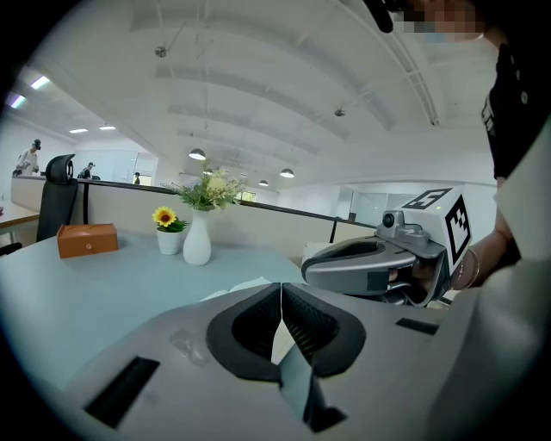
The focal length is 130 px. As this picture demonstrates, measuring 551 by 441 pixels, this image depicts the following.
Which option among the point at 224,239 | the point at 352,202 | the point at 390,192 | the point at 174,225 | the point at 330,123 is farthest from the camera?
the point at 352,202

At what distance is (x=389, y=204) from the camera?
357.1 cm

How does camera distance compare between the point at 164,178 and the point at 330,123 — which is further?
the point at 164,178

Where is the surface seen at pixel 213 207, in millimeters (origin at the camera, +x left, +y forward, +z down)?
(217, 410, -43)

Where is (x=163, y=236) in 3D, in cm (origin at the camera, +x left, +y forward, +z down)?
(42.8, 39.2, 6.1)

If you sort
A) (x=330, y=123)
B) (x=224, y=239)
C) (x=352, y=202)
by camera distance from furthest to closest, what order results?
(x=352, y=202), (x=330, y=123), (x=224, y=239)

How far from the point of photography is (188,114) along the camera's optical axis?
8.916ft

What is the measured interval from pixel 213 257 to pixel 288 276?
32.0 centimetres

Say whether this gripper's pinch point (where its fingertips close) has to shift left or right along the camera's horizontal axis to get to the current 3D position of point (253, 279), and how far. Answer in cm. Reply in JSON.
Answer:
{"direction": "left", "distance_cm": 9.0}

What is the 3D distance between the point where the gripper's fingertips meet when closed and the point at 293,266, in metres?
0.508

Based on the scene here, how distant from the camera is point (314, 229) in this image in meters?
0.960

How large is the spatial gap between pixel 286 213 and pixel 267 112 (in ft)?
11.742

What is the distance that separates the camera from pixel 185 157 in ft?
13.354

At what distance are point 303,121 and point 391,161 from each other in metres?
2.595

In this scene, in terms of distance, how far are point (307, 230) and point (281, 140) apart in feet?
13.297

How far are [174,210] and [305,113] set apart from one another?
3807 mm

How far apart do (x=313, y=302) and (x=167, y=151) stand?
5504 mm

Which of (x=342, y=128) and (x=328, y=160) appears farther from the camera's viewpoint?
(x=328, y=160)

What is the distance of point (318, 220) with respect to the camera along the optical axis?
97.2 cm

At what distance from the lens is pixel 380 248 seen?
0.115 meters

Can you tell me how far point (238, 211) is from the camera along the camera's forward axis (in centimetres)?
71.8

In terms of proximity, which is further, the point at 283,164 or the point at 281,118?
the point at 283,164

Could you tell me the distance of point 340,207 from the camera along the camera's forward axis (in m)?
4.925

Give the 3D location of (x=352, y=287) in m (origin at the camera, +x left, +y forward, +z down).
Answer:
(-0.066, 0.099, 0.060)

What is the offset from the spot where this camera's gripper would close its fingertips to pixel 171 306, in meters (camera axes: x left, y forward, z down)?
(0.243, 0.099, 0.138)

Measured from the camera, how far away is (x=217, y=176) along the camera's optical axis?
388 millimetres

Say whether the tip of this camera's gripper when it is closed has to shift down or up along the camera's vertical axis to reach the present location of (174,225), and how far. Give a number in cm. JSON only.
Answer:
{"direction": "up", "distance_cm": 3.4}
